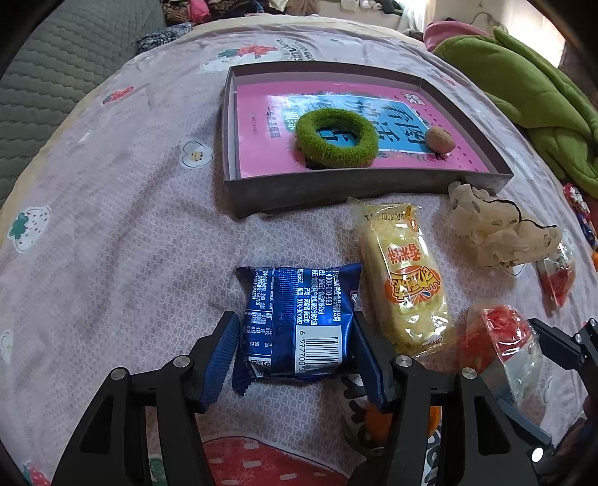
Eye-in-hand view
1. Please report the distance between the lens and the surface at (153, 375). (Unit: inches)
2.7
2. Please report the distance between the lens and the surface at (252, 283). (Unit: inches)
4.4
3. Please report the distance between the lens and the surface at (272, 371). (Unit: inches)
3.9
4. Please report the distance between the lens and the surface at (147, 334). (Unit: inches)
4.3
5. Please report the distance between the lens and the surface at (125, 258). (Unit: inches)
5.0
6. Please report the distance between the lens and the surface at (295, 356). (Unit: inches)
3.9
